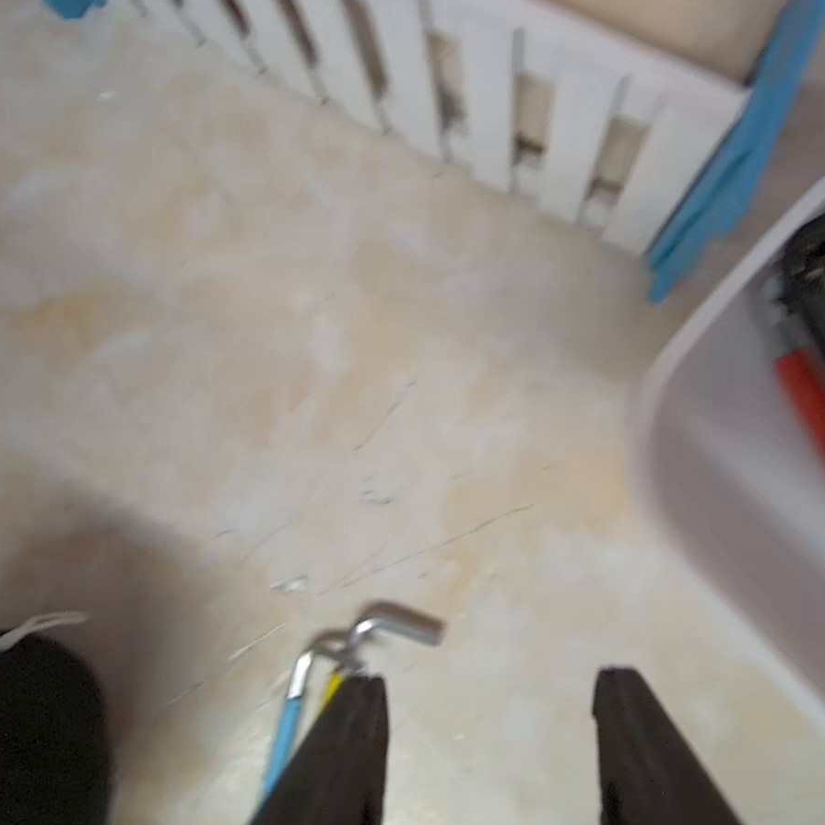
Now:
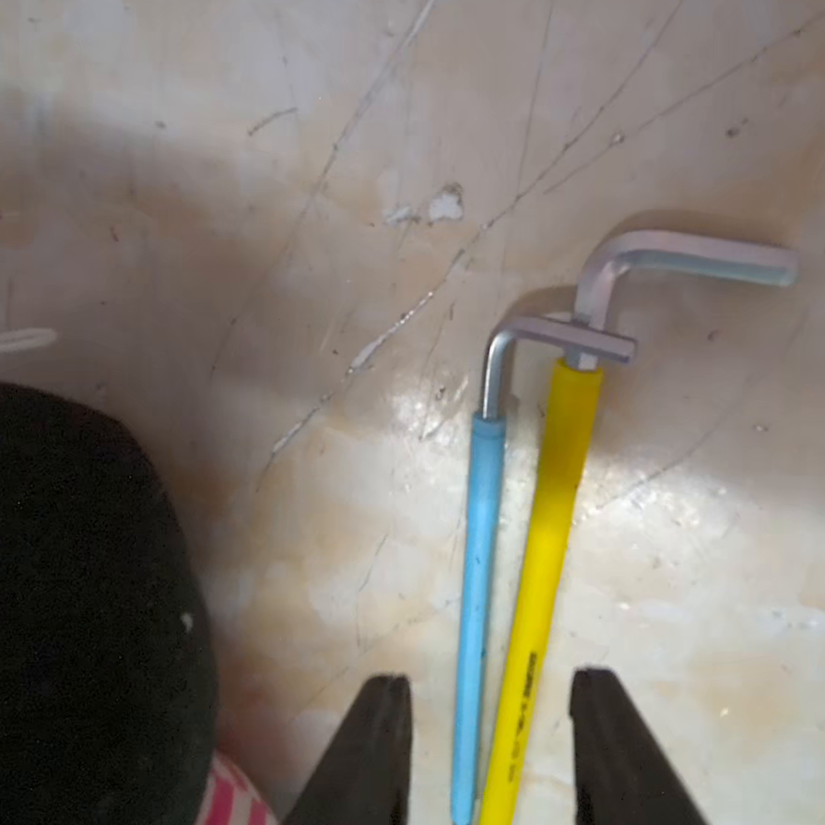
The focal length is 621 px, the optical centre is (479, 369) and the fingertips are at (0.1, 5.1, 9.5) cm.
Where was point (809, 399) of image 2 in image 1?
[450, 708]
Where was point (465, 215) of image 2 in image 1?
[306, 590]
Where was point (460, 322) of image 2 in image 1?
[290, 643]
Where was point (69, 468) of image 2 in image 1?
[84, 689]
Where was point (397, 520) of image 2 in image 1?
[228, 758]
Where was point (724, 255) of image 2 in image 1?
[412, 628]
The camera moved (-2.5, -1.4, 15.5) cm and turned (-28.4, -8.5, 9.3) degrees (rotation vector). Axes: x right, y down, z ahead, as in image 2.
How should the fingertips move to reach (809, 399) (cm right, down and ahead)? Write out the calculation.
In image 1: (450, 708)
Lens distortion: small
Corrected for the turn = (450, 708) rotated by (28.4, 8.5, -9.3) degrees = (567, 367)
Disparity in x = 567 − 809 = -242 px
Pixels from centre = 567 − 479 = 88 px
Depth = (focal length × move right − pixels from centre × move ahead) ÷ disparity = (621 × (-2.5) − 88 × 15.5) ÷ (-242) = (-1552.5 − 1364) ÷ (-242) = -2916.5 ÷ (-242) = 12.1 cm
Right of the camera = (x − centre x) × depth ÷ focal length = (809 − 479) × 12.1 ÷ 621 = 6.4 cm
Down from the camera = (y − centre y) × depth ÷ focal length = (399 − 369) × 12.1 ÷ 621 = 0.6 cm
Offset = (right, down, depth) − fingertips = (6.4, 0.6, 12.1) − (0.1, 5.1, 9.5) = (6.3, -4.5, 2.6) cm
Would closing now pinch that exact spot? no
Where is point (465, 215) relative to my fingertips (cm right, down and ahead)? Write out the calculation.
In image 1: (306, 590)
Lens distortion: small, but non-square pixels can throw off triangulation
Depth by eye ≈ 11.6 cm
Right of the camera ≈ -0.3 cm
Down from the camera ≈ -2.7 cm
Offset = (right, down, depth) − fingertips = (-0.3, -2.7, 11.6) − (0.1, 5.1, 9.5) = (-0.4, -7.8, 2.1) cm
Would closing now pinch that exact spot? no
